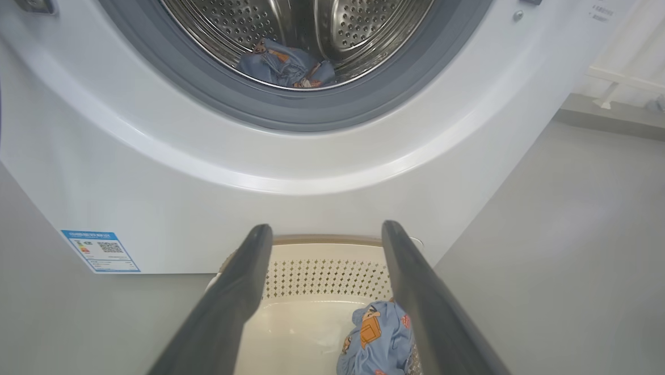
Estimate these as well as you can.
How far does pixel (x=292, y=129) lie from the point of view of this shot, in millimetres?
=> 313 millimetres, roughly.
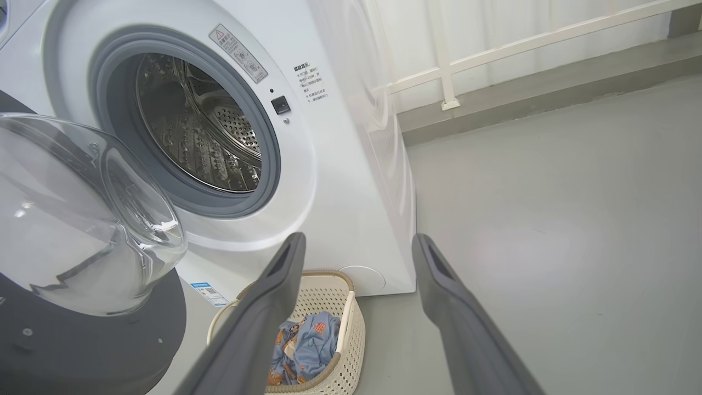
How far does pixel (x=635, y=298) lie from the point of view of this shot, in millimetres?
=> 443 millimetres, roughly.
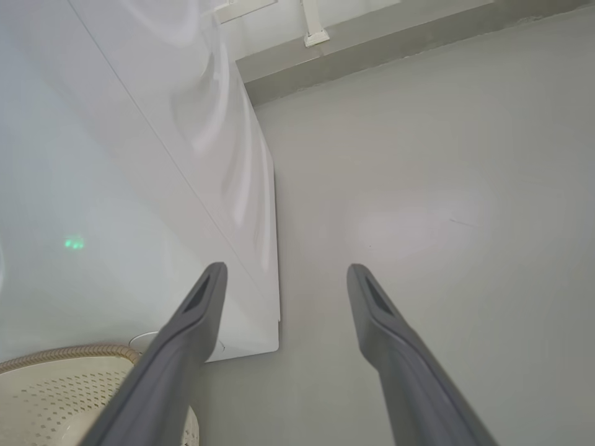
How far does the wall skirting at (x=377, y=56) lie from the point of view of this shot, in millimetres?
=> 891 millimetres, roughly.
